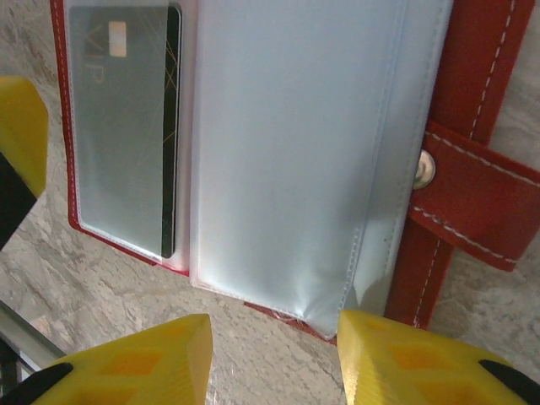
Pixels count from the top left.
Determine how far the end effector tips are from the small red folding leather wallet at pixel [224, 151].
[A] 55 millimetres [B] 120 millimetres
A
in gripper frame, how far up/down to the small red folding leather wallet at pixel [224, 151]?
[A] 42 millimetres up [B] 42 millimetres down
A
